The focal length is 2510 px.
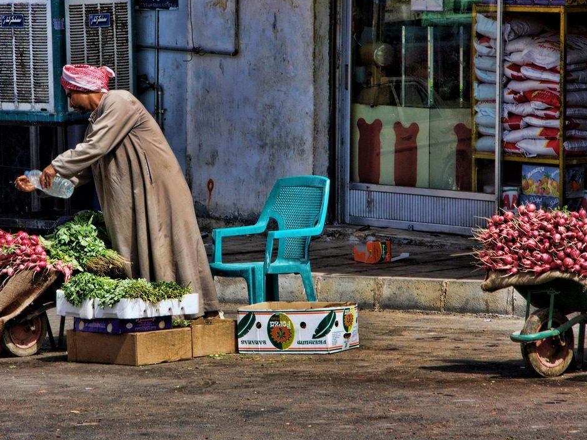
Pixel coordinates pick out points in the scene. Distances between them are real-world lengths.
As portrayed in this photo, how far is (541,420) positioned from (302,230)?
16.7 ft

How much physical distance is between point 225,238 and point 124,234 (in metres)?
8.27

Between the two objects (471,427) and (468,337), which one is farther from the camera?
(468,337)

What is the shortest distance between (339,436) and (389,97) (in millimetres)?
12016

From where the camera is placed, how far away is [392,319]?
59.8 feet

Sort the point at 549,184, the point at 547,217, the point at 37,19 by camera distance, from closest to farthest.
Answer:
the point at 547,217, the point at 549,184, the point at 37,19

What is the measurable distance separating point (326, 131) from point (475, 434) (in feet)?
40.4

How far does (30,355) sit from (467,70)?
23.7 ft

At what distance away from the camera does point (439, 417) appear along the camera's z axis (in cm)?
1202

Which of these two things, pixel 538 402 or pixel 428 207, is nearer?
pixel 538 402

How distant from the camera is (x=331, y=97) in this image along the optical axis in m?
23.5

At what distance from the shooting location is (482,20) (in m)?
21.6

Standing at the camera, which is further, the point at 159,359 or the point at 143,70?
the point at 143,70

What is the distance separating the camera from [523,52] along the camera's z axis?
827 inches

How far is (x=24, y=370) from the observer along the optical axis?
14.9 meters

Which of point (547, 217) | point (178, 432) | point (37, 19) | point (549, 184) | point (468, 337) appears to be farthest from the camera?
point (37, 19)

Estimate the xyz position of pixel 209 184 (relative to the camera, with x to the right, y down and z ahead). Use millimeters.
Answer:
(-844, -362, 25281)

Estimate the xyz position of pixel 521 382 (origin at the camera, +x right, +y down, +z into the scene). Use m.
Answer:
(1.25, 0.89, 13.73)

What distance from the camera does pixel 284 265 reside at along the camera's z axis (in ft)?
55.9

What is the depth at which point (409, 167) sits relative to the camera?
2316 cm

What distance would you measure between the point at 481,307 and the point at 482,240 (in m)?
4.00

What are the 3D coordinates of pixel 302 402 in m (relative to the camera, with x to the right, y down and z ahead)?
(0.04, 0.93, 12.79)

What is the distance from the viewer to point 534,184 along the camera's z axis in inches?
842
